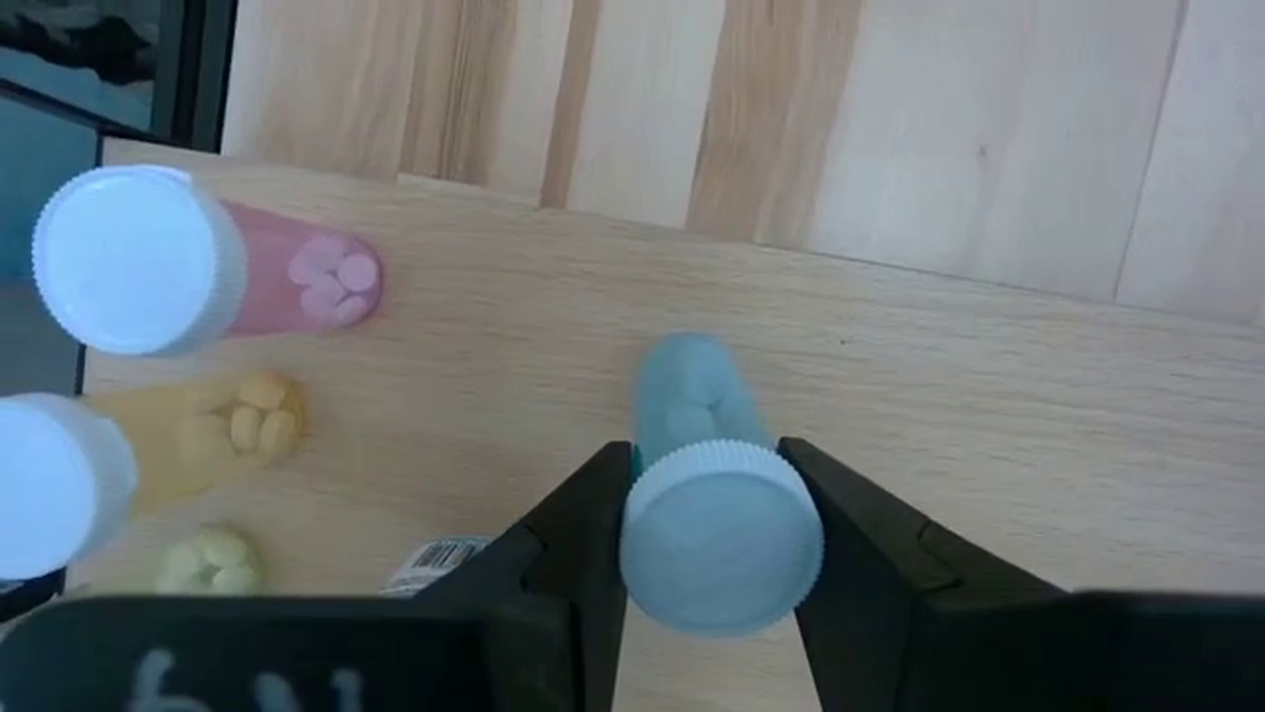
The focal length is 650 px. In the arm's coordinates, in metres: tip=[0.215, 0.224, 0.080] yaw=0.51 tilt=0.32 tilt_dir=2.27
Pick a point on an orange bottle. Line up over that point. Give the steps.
Orange bottle: at (119, 453)
Where the gripper would land: (703, 471)
Gap right in the image ≈ -0.088 m
Gap up in the image ≈ 0.005 m
Image right, in the arm's axes = (cos(yaw), sin(yaw)) = (cos(0.51), sin(0.51)) = (0.873, 0.488)
Image up, in the arm's axes = (-sin(yaw), cos(yaw)) = (-0.488, 0.873)
Move = gap right × image right + gap up × image up = -0.088 × (0.873, 0.488) + 0.005 × (-0.488, 0.873) = (-0.079, -0.039) m
Target = tip + move = (0.215, 0.224) + (-0.079, -0.039) = (0.136, 0.185) m
Distance to move = √((-0.079)² + (-0.039)²) = 0.088 m
Lined up already (within 0.02 m)? 0.088 ≥ 0.02, so no
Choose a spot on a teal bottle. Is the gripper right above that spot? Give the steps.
Teal bottle: at (710, 497)
Where the gripper would land: (703, 471)
Gap right in the image ≈ -0.001 m
Gap up in the image ≈ 0.003 m
Image right, in the arm's axes = (cos(yaw), sin(yaw)) = (cos(0.51), sin(0.51)) = (0.873, 0.488)
Image up, in the arm's axes = (-sin(yaw), cos(yaw)) = (-0.488, 0.873)
Move = gap right × image right + gap up × image up = -0.001 × (0.873, 0.488) + 0.003 × (-0.488, 0.873) = (-0.002, 0.002) m
Target = tip + move = (0.215, 0.224) + (-0.002, 0.002) = (0.213, 0.226) m
Distance to move = √((-0.002)² + 0.002²) = 0.003 m
Lined up (within 0.02 m)? 0.003 < 0.02, so yes
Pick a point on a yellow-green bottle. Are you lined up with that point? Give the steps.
Yellow-green bottle: at (208, 564)
Where the gripper would land: (703, 471)
Gap right in the image ≈ -0.112 m
Gap up in the image ≈ -0.030 m
Image right, in the arm's axes = (cos(yaw), sin(yaw)) = (cos(0.51), sin(0.51)) = (0.873, 0.488)
Image up, in the arm's axes = (-sin(yaw), cos(yaw)) = (-0.488, 0.873)
Move = gap right × image right + gap up × image up = -0.112 × (0.873, 0.488) + (-0.030) × (-0.488, 0.873) = (-0.083, -0.081) m
Target = tip + move = (0.215, 0.224) + (-0.083, -0.081) = (0.132, 0.143) m
Distance to move = √((-0.083)² + (-0.081)²) = 0.116 m
Lined up (within 0.02 m)? 0.116 ≥ 0.02, so no
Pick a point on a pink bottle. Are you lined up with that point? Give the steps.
Pink bottle: at (188, 267)
Where the gripper would land: (703, 471)
Gap right in the image ≈ -0.072 m
Gap up in the image ≈ 0.032 m
Image right, in the arm's axes = (cos(yaw), sin(yaw)) = (cos(0.51), sin(0.51)) = (0.873, 0.488)
Image up, in the arm's axes = (-sin(yaw), cos(yaw)) = (-0.488, 0.873)
Move = gap right × image right + gap up × image up = -0.072 × (0.873, 0.488) + 0.032 × (-0.488, 0.873) = (-0.078, -0.007) m
Target = tip + move = (0.215, 0.224) + (-0.078, -0.007) = (0.137, 0.217) m
Distance to move = √((-0.078)² + (-0.007)²) = 0.078 m
Lined up (within 0.02 m)? 0.078 ≥ 0.02, so no
